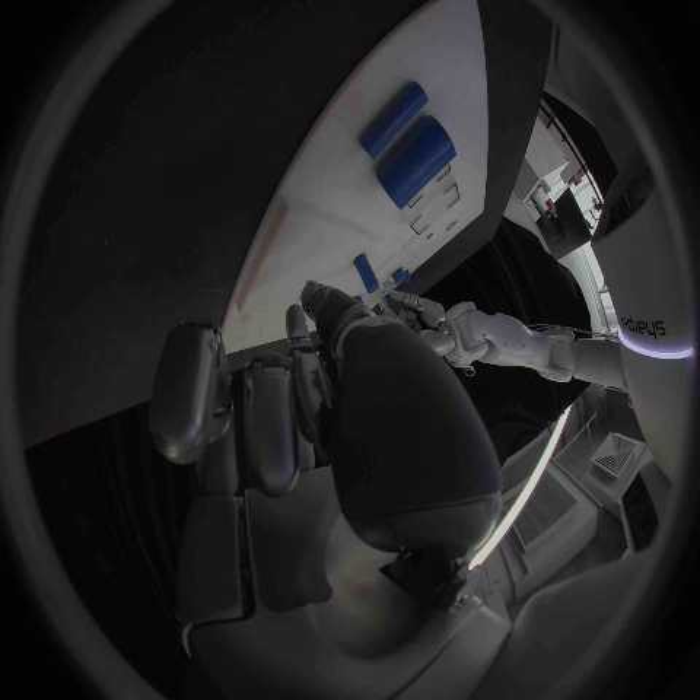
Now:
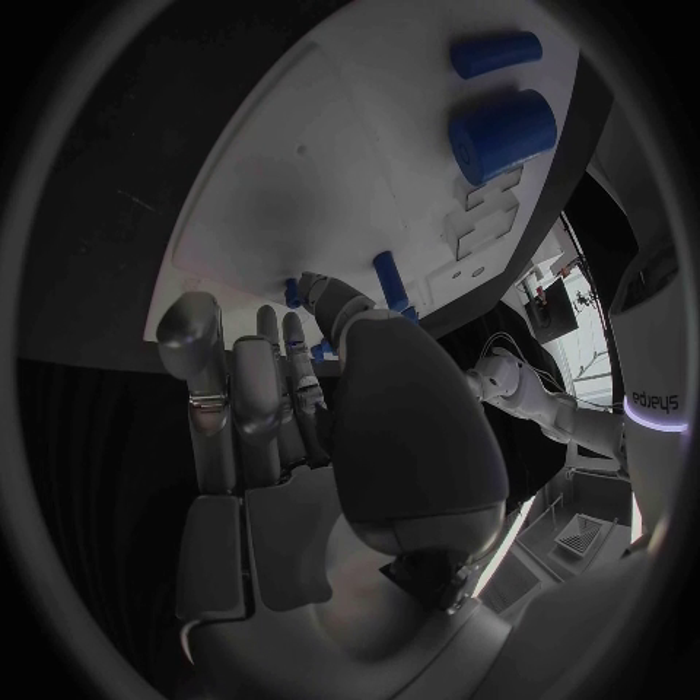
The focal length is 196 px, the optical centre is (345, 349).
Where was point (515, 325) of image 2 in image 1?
[528, 244]
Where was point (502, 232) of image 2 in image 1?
[451, 202]
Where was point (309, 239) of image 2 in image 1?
[310, 271]
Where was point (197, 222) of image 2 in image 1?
[252, 292]
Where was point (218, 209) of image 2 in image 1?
[261, 283]
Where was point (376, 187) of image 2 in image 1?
[340, 233]
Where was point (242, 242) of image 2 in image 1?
[275, 289]
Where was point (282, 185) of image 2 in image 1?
[290, 260]
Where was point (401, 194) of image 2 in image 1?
[359, 221]
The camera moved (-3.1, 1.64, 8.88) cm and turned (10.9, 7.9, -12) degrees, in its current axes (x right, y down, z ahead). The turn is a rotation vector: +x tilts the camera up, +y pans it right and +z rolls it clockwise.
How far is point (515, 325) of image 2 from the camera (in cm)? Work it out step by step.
Same point in image 1: (528, 244)
Lens distortion: too large to triangulate
Depth by eye ≈ 111.2 cm
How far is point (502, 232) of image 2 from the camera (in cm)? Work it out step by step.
Same point in image 1: (451, 202)
Lens distortion: too large to triangulate
Depth by eye ≈ 14.4 cm
